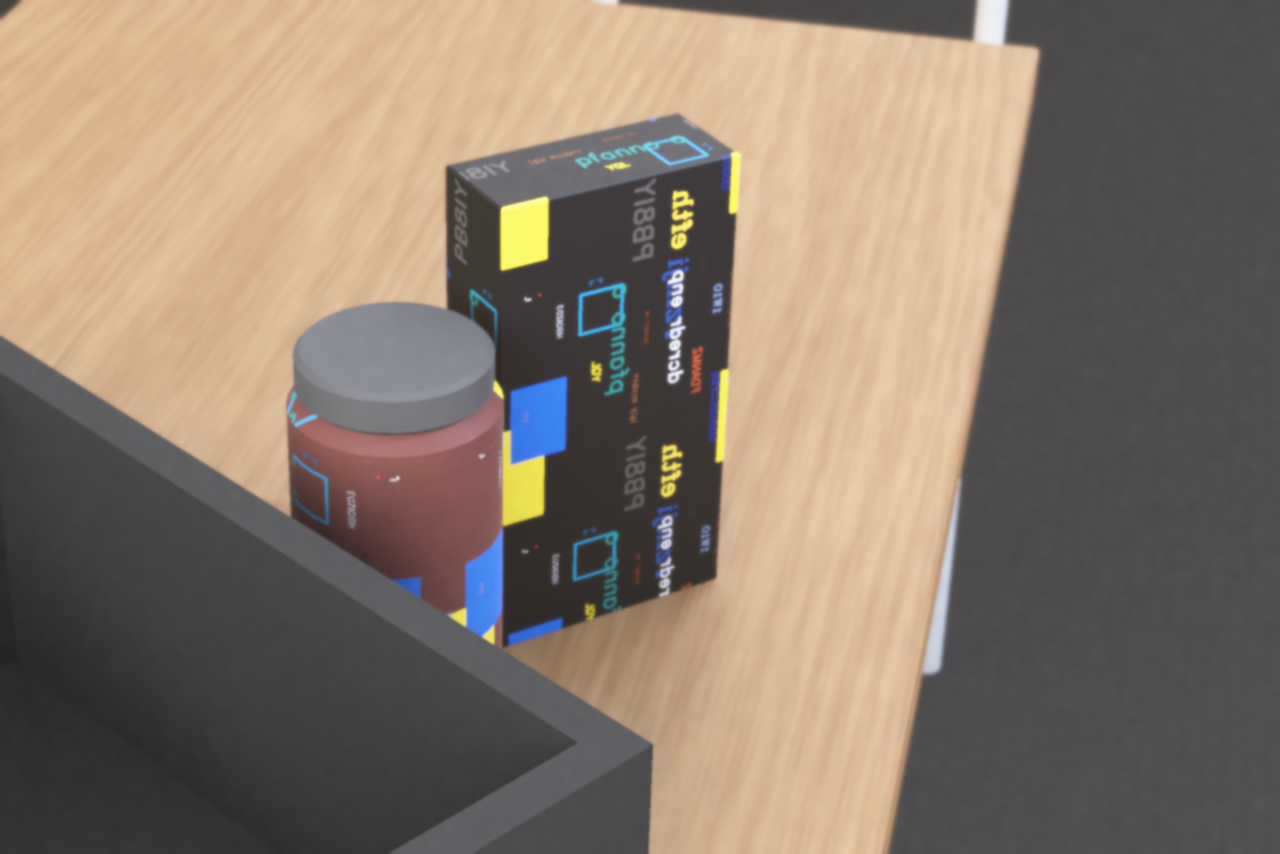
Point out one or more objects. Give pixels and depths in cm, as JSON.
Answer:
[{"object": "jar", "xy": [404, 451], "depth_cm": 81.9}]

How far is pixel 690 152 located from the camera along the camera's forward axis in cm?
88.4

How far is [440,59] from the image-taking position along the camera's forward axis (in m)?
1.381

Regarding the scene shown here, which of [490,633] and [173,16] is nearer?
[490,633]

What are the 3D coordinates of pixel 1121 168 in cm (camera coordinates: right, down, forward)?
(63.0, -33.8, 347.4)

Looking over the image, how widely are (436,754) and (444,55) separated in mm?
705

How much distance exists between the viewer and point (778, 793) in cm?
86.7

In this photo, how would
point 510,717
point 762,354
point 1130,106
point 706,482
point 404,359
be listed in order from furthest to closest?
point 1130,106, point 762,354, point 706,482, point 404,359, point 510,717

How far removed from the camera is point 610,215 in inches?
34.16

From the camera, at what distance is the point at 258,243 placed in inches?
47.01

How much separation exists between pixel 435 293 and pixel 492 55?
267 millimetres

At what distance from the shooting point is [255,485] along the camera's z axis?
1019 millimetres

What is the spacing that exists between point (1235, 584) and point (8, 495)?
1.943 metres

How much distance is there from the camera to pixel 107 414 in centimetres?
82.7

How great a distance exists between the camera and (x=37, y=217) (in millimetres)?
1209

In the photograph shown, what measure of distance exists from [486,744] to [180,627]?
143mm

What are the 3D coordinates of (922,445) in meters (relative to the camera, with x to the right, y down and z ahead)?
(0.113, 0.007, 1.060)
